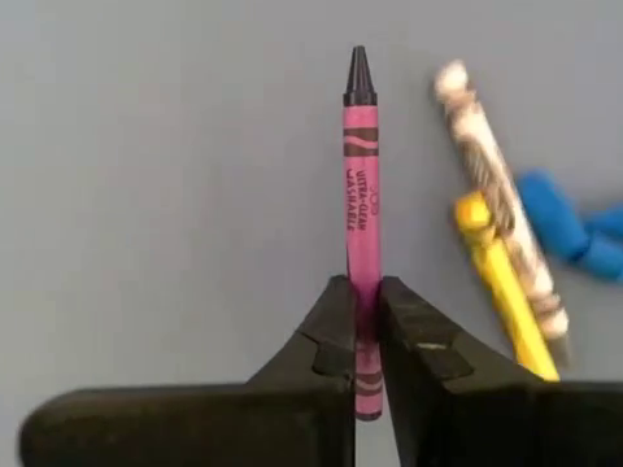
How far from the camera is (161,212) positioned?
13.3 cm

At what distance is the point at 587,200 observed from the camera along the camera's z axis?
114 mm

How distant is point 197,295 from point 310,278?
3.6 centimetres

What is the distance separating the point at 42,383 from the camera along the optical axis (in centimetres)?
14.6

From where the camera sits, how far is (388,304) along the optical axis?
8.8 centimetres

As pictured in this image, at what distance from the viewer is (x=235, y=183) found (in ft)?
0.42

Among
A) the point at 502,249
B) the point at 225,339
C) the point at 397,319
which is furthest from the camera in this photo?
the point at 225,339

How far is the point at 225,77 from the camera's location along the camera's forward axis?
0.411ft

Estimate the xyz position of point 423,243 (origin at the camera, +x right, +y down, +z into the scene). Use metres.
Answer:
(0.033, 0.003, 0.122)

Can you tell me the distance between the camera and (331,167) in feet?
0.41

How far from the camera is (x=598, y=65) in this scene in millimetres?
110

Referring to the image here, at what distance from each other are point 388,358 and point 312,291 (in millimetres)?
44

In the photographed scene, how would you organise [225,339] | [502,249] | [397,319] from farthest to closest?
[225,339] > [502,249] > [397,319]

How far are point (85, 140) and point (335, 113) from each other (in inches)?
3.12

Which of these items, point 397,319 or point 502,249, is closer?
point 397,319

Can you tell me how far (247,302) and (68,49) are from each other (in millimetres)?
96

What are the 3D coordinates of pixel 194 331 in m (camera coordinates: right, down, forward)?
(-0.037, 0.031, 0.135)

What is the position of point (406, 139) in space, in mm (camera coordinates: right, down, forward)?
(27, -27, 119)

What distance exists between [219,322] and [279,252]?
1.17 inches

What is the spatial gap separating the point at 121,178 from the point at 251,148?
0.141 feet

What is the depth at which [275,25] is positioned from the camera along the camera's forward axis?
12.1 cm

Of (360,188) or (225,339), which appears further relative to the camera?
(225,339)

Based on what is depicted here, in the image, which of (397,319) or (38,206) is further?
(38,206)
